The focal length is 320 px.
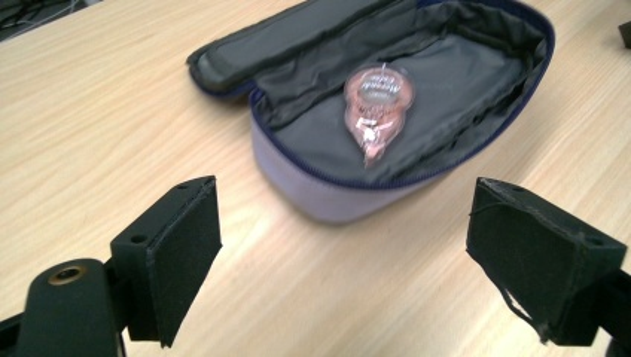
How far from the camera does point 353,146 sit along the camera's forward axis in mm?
228

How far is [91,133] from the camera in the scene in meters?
0.259

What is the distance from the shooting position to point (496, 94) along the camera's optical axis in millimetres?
223

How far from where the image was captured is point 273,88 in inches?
9.36

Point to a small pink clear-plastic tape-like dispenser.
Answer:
[377,104]

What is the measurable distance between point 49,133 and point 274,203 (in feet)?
0.674

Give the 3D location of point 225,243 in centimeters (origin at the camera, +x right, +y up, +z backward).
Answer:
(-5.4, -4.0, -19.8)

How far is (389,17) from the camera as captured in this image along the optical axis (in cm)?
25.9

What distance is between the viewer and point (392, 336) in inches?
6.45

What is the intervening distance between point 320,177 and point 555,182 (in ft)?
0.522

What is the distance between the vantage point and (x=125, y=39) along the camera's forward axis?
33.5 centimetres

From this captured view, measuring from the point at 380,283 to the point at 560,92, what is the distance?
8.34 inches

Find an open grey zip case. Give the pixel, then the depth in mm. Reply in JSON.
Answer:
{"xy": [350, 194], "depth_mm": 167}

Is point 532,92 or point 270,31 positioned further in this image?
point 270,31

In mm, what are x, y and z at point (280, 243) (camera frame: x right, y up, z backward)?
(-20, -40, -196)

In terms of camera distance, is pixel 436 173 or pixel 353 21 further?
pixel 353 21

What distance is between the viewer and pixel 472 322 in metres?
0.166

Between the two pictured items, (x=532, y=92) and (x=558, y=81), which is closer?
(x=532, y=92)

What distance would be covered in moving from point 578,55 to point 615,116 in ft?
0.235
